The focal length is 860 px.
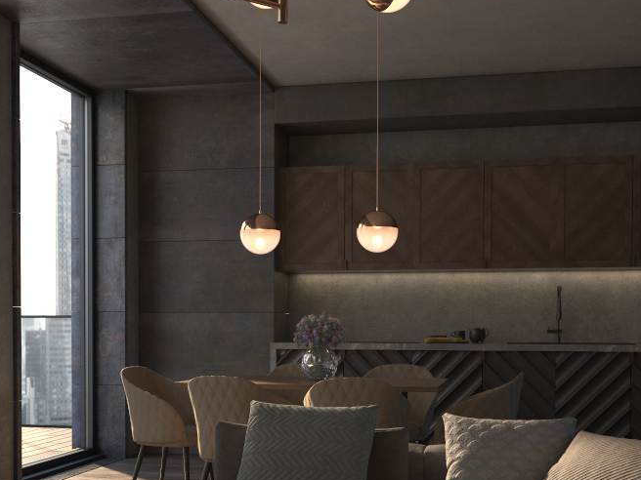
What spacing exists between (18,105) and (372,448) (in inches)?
141

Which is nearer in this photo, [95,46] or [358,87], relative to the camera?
[95,46]

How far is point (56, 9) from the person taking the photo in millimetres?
5463

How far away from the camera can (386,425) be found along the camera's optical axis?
13.6 feet

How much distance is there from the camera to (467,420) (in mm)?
3286

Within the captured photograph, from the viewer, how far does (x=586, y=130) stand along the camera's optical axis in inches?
283

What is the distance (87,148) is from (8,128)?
160cm

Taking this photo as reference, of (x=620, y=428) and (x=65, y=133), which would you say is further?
(x=65, y=133)

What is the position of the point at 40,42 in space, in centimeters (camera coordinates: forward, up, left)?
(607, 132, 189)

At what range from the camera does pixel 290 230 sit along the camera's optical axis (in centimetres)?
729

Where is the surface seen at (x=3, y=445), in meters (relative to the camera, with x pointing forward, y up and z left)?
(5.30, -1.28, 1.98)

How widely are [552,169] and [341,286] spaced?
1996 millimetres

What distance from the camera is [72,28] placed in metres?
5.81

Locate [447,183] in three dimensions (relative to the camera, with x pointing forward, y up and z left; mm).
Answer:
(7050, 445, -1020)

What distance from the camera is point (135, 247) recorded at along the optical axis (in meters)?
7.35

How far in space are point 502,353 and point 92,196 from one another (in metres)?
3.52

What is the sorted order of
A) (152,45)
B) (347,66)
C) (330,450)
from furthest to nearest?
(347,66) → (152,45) → (330,450)

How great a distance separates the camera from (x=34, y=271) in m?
6.28

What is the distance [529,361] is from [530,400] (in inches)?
11.9

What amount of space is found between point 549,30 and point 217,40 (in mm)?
2215

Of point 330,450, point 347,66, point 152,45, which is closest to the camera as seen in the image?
point 330,450

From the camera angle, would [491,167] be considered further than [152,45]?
Yes

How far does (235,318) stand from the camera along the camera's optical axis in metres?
7.17
